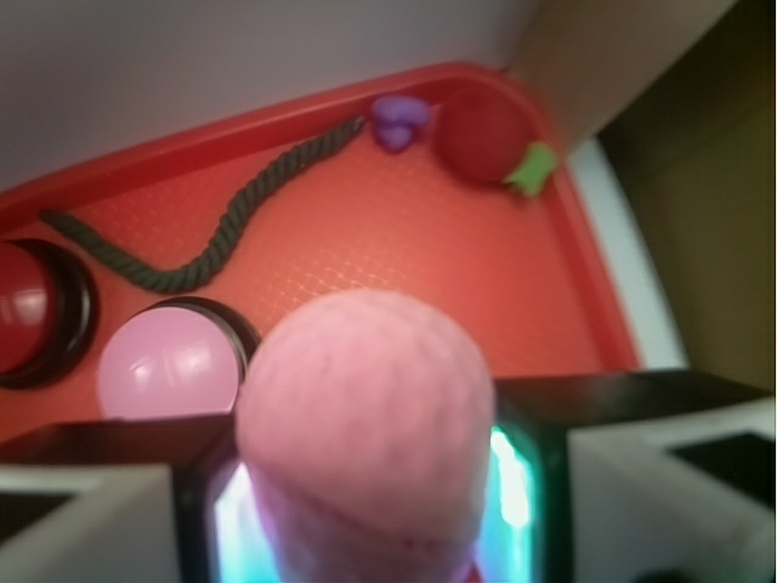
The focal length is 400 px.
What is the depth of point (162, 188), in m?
0.259
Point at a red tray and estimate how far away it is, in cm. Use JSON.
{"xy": [373, 218], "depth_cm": 26.2}
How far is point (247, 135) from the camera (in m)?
0.253
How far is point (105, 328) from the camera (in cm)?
24.1
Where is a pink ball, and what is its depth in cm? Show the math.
Position in the image: (171, 363)
Opposite edges: (100, 361), (243, 361)
Apparent size = 243 - 100 = 143 px
Actual size ≈ 7.6 cm
Depth = focal length * actual size / apparent size = 400 * 7.6 / 143 = 21.3 cm
